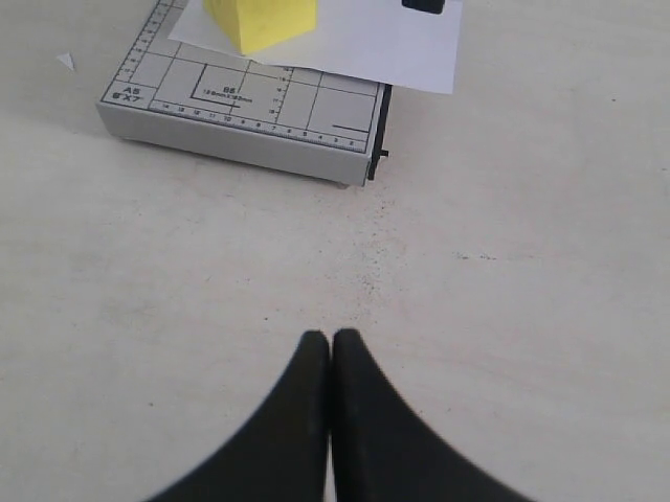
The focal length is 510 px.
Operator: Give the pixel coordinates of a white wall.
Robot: no white wall visible
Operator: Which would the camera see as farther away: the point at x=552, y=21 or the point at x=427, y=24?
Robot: point at x=552, y=21
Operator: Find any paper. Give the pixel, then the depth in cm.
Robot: x=378, y=42, 37.6cm
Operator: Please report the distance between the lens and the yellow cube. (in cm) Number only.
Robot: 34.6
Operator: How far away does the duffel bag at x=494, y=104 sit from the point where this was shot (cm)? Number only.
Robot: duffel bag not found
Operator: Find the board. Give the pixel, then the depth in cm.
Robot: x=241, y=115, 33.3cm
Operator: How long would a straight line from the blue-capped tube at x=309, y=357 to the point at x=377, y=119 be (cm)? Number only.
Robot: no blue-capped tube in view
